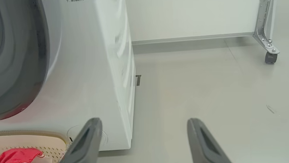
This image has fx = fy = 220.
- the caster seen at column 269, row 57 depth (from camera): 34.8 inches.
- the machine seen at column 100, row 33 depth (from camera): 14.7 inches.
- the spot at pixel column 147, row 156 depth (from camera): 22.1 inches.
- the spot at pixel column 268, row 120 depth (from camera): 25.2 inches.
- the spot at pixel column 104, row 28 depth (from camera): 14.9 inches.
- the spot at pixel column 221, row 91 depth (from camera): 30.4 inches.
